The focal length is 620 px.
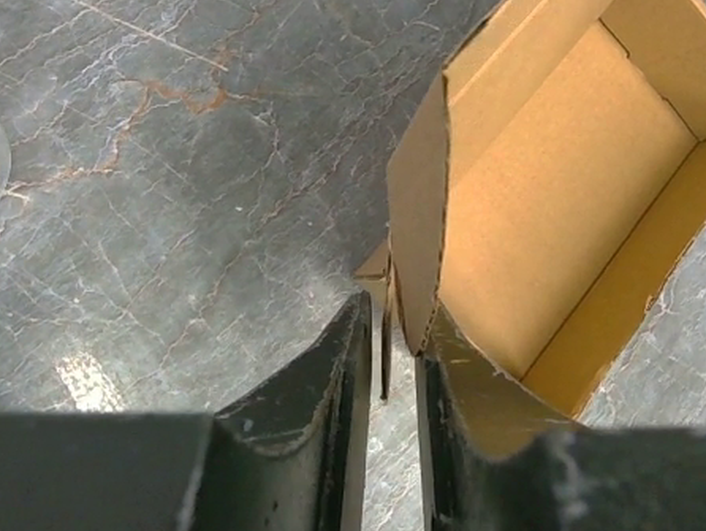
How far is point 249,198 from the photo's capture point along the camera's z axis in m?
0.255

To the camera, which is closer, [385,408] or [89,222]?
[89,222]

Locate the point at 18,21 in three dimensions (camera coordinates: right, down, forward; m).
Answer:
(-0.126, -0.092, 0.237)

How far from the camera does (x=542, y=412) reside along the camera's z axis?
82 mm

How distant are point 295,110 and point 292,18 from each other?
0.040m

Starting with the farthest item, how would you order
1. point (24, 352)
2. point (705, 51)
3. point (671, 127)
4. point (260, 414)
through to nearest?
1. point (671, 127)
2. point (705, 51)
3. point (24, 352)
4. point (260, 414)

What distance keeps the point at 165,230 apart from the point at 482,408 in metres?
0.191

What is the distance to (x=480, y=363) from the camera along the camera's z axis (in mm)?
101

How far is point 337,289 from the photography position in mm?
262

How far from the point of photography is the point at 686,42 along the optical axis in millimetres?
263

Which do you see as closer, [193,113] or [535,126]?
[193,113]

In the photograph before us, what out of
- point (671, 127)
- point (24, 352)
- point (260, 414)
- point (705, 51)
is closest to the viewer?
point (260, 414)

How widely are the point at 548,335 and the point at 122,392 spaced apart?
0.182 m

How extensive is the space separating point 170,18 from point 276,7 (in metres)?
0.043

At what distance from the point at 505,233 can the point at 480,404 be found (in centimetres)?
20.5

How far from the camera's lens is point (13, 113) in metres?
0.236

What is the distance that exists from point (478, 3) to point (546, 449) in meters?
0.282

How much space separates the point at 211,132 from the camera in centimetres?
25.2

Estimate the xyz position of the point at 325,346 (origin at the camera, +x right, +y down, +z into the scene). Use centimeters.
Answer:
(-0.5, 1.4, 11.1)

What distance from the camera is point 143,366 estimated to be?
24.5 cm

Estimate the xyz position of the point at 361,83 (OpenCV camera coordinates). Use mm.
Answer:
(4, -79, 266)

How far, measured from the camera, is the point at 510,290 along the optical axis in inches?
10.96
